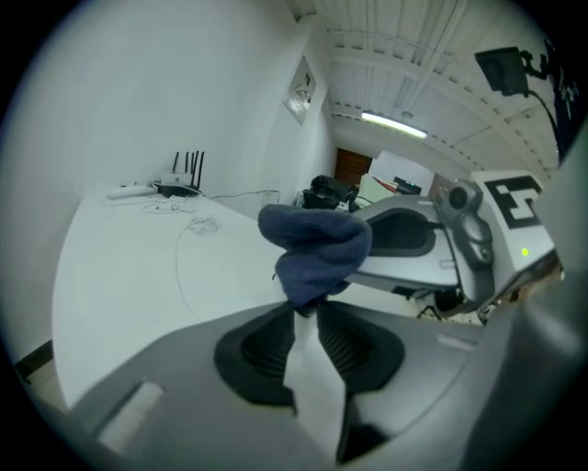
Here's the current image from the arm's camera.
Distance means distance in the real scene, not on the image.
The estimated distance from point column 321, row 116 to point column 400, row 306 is 2937 mm.
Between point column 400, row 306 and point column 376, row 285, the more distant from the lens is point column 400, row 306.
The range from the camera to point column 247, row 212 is 1153 mm.
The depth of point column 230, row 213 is 532 mm.
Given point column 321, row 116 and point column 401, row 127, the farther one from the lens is point column 321, row 116.
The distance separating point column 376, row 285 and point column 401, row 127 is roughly 2897 mm.
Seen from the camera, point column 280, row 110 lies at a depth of 913 mm.
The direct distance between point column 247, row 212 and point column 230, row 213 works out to 651 mm.
